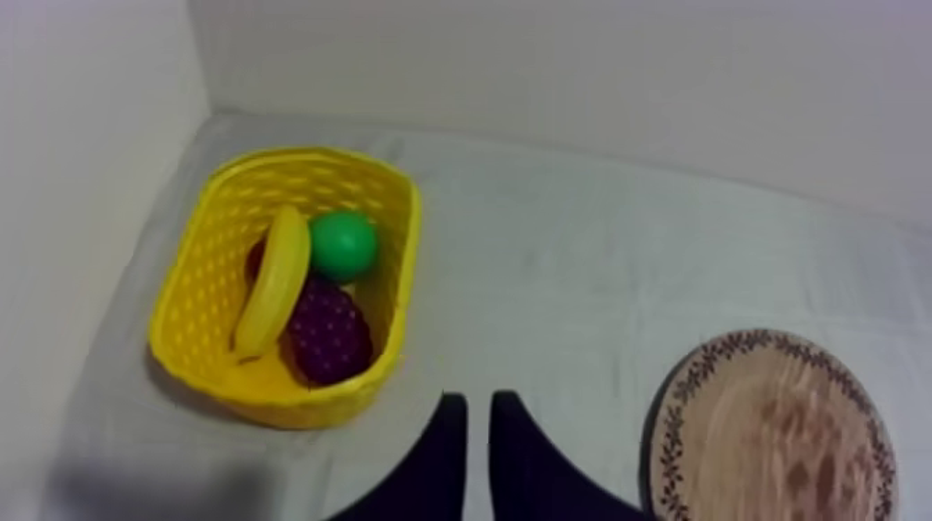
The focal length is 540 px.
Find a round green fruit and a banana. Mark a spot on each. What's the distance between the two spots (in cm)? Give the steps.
Round green fruit: pixel (343, 245), depth ≈ 44.7 cm
Banana: pixel (273, 283), depth ≈ 41.0 cm
Gap in the image plane ≈ 5.8 cm
Depth gap = 44.7 - 41.0 = 3.7 cm
Total distance = √(gap in the image plane² + depth gap²) = √(5.8² + 3.7²) = 6.9 cm
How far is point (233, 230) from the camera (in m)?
0.438
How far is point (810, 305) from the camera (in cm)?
54.2
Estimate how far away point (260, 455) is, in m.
0.408
